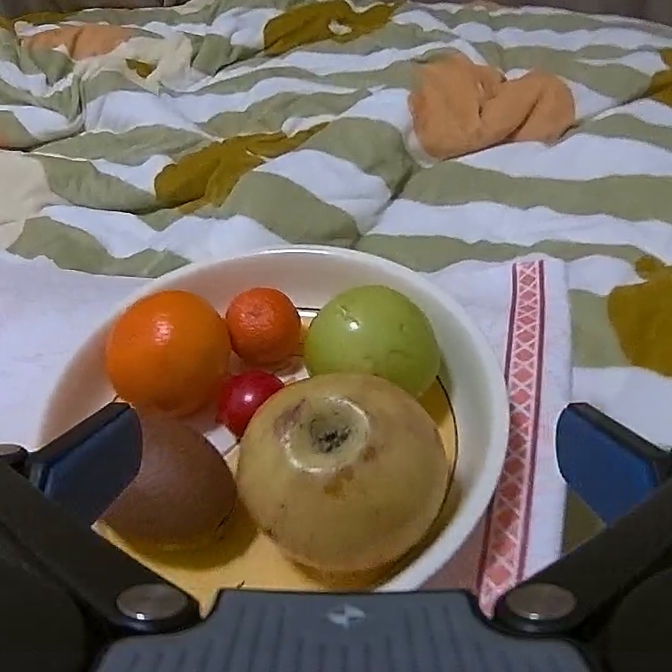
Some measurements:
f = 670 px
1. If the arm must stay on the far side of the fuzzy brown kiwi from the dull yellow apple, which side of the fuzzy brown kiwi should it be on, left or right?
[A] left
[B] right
[A] left
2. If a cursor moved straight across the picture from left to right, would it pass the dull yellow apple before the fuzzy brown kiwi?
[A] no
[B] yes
[A] no
